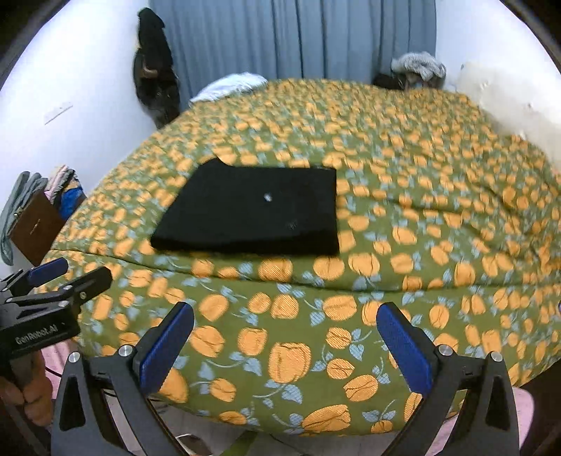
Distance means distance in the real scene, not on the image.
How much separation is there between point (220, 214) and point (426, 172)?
48.4 centimetres

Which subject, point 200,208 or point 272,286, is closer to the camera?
point 272,286

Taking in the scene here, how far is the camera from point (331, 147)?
50.8 centimetres

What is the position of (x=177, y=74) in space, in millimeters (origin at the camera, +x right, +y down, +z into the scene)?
(-1280, -2007, 1786)

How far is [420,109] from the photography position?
0.778 metres

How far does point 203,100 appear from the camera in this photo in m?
1.101

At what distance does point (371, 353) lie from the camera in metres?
0.198

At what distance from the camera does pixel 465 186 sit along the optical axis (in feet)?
1.251

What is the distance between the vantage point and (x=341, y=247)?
0.300 m

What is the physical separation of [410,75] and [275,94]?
1504 millimetres

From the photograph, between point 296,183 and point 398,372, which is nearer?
point 398,372

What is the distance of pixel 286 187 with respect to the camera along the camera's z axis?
36.8 centimetres

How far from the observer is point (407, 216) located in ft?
1.108

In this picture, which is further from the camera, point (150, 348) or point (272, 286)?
point (272, 286)

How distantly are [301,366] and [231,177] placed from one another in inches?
14.02

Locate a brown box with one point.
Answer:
(33, 225)

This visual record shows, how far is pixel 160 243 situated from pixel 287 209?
0.214 meters

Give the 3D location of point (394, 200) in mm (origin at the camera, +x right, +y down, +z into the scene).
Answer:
(215, -79, 373)
